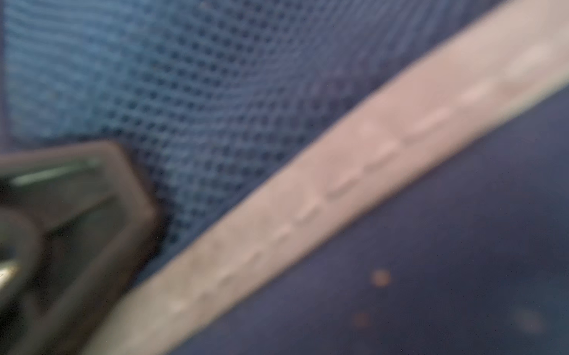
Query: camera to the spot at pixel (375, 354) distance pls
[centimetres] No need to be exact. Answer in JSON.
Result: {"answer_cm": 3}
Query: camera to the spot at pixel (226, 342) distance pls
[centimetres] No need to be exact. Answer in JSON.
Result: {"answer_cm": 3}
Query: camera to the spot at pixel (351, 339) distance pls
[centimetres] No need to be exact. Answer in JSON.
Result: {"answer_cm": 3}
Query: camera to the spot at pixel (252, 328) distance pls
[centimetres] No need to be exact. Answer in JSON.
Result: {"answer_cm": 3}
